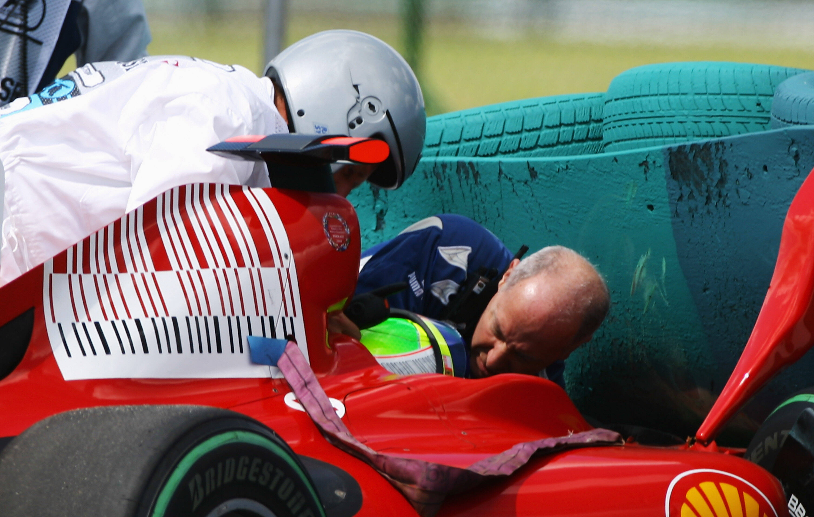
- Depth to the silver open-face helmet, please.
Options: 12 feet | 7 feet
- 7 feet
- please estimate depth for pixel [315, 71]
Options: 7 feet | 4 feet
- 7 feet
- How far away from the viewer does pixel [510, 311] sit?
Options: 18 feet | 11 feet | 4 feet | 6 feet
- 6 feet
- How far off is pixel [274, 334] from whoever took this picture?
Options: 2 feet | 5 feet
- 5 feet
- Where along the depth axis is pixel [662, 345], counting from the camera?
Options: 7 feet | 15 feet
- 7 feet
